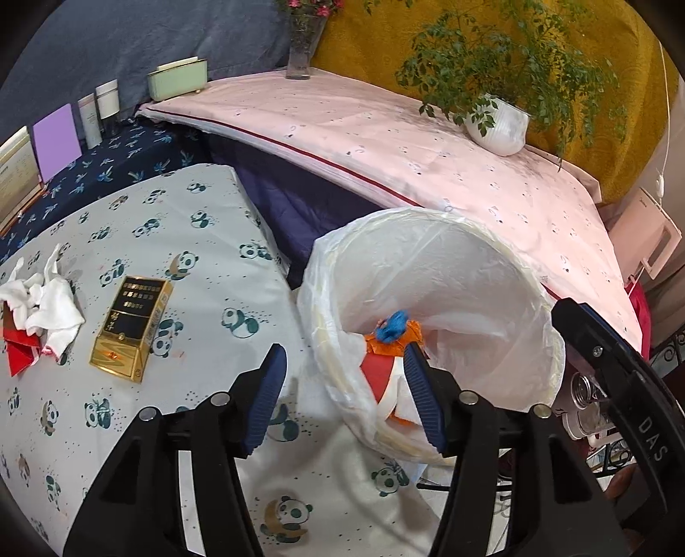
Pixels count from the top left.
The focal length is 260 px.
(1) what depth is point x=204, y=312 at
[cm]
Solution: About 19.0 cm.
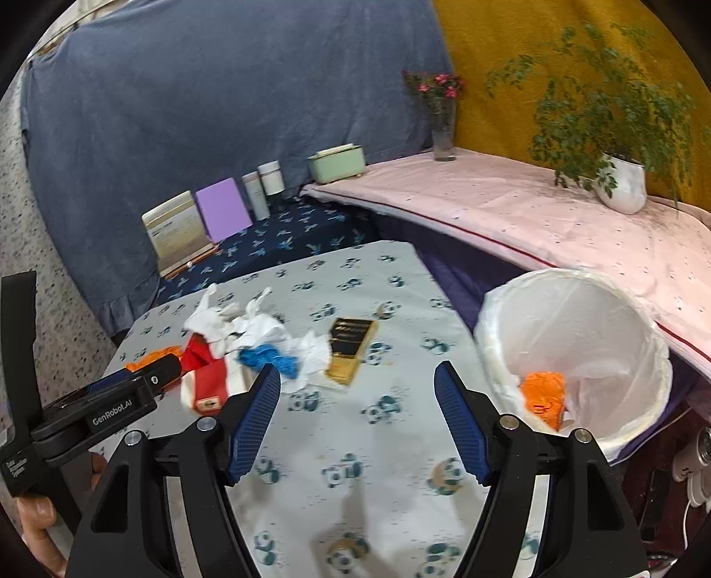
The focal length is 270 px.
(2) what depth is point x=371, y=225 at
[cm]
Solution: About 87.5 cm.
